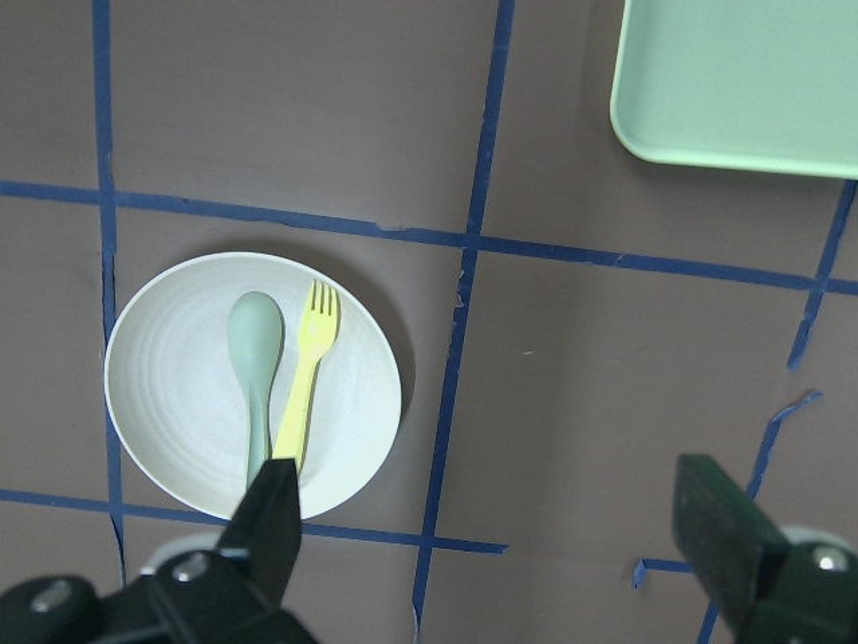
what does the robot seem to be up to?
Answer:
probably moving utensils or tidying up dishes
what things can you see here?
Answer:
white plate, green spoon, yellow fork, light green tray, gripper fingers
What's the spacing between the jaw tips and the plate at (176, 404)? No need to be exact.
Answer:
351 mm
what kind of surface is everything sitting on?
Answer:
a grey-brown surface with a blue tape grid
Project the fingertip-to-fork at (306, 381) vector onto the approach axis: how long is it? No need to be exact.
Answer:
267 mm
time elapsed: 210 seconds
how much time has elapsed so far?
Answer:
210 seconds have elapsed so far.
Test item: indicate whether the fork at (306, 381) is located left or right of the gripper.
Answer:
Left
